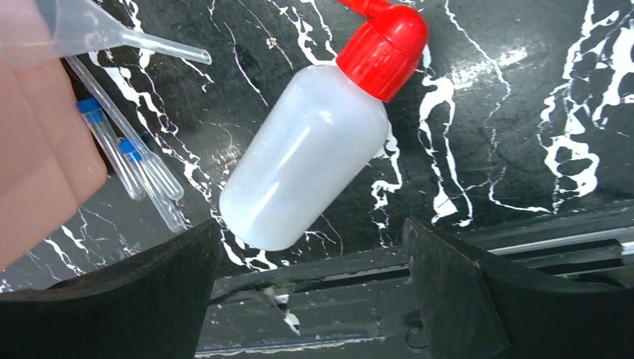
Q: If this photo were rotated a full 360 degrees, would the funnel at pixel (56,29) end up to the left or right of the squeeze bottle at pixel (320,137)?
A: left
Q: Sweeping your eyes across the image from left to right, which do you reach first, the squeeze bottle at pixel (320,137) or the funnel?
A: the funnel
